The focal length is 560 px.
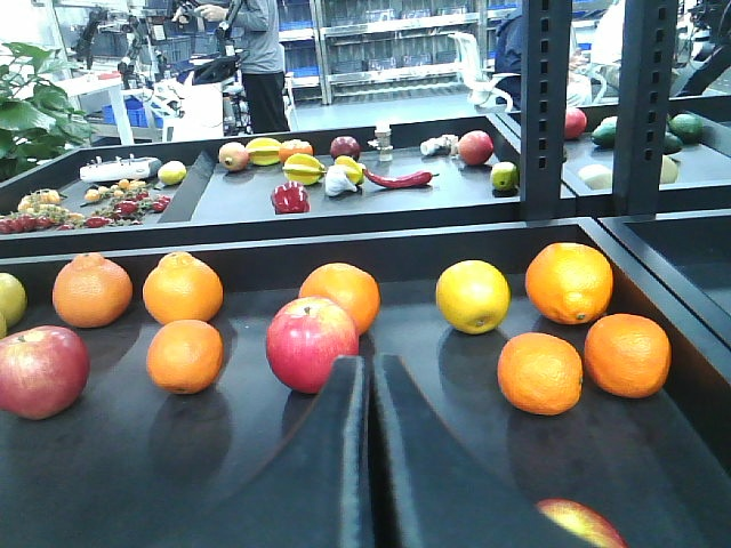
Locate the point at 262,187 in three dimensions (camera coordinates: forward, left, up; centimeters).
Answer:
(131.0, 23.6, 16.8)

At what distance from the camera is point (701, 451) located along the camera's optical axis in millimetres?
464

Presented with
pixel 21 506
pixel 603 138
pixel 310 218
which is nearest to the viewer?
pixel 21 506

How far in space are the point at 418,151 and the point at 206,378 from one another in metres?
1.036

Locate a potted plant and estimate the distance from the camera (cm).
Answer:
(29, 114), 213.2 cm

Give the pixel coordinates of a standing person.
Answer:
(264,51)

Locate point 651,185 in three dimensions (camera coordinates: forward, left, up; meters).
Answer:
(0.758, -0.381, 0.100)

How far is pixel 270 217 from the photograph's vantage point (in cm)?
90.3

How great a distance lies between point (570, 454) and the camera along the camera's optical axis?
1.551 ft

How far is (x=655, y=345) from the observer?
19.66 inches

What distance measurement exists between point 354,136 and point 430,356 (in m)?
0.983

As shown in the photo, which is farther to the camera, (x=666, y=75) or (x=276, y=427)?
(x=666, y=75)

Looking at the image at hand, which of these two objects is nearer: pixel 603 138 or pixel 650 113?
pixel 650 113

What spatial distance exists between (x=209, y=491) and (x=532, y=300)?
39.9 cm

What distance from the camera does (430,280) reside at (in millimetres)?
802

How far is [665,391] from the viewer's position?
53.1cm

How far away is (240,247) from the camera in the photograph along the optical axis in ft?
2.627

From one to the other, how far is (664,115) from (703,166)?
0.561 metres

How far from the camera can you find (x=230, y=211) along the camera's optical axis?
1.169m
